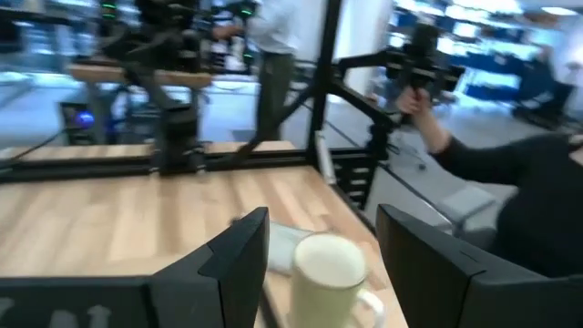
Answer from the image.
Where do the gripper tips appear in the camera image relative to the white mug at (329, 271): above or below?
above
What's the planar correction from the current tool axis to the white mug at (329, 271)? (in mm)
right: 30 millimetres; down: 179 millimetres
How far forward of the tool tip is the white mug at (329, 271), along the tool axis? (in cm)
18.8 centimetres
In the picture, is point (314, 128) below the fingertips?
no
